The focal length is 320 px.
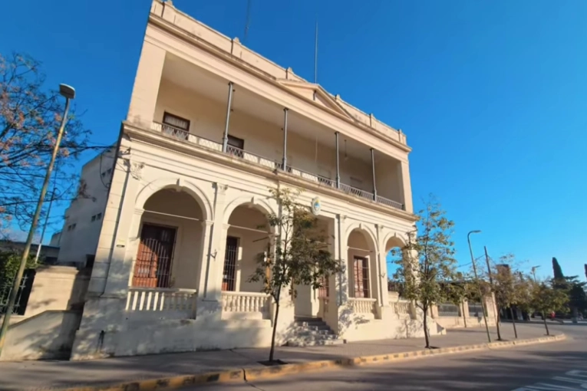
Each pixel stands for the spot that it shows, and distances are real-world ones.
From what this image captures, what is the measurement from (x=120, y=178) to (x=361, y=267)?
13.4 m

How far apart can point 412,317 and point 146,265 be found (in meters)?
12.9

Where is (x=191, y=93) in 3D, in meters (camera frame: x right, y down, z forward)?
(-4.50, -4.48, 13.89)

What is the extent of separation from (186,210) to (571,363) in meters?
14.2

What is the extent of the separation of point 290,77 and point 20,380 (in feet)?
46.3

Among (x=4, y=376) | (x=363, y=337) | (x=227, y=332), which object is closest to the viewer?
(x=4, y=376)

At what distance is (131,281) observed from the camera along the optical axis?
35.0 feet

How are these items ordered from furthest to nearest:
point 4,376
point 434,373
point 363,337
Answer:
point 363,337, point 434,373, point 4,376

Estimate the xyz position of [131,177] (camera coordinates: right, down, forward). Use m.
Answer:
(-4.95, -0.55, 9.62)

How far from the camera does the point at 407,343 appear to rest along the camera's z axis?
12.7 metres

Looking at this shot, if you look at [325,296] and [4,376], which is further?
[325,296]

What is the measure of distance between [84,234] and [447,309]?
23.7 metres

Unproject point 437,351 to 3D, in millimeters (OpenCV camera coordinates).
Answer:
(5148, 5572, 11242)

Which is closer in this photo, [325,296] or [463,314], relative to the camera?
[325,296]

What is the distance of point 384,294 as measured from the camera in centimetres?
1502

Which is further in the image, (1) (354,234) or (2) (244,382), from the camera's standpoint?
(1) (354,234)

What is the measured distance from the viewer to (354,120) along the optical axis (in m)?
17.0

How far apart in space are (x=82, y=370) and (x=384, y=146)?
659 inches

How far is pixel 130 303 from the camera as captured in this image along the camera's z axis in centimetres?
915

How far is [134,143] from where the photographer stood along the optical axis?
988cm

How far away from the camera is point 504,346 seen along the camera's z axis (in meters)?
14.4

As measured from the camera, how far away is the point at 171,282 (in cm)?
1174

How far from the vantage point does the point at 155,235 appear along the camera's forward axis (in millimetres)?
11914
